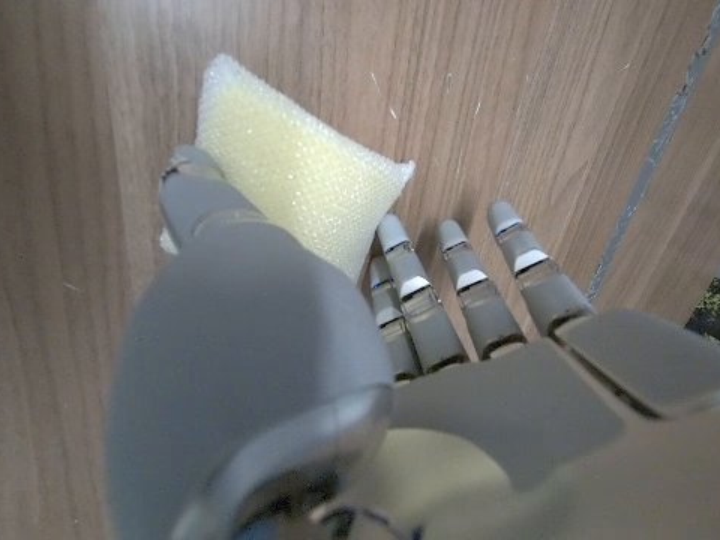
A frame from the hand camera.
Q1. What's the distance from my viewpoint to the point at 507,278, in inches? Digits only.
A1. 10.3

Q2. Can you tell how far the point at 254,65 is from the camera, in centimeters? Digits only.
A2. 15.0

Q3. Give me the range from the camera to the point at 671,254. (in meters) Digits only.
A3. 0.335

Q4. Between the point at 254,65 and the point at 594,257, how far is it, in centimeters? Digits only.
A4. 30.7

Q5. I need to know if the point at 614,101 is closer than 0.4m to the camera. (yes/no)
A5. Yes

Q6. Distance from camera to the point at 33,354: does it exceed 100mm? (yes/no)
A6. Yes

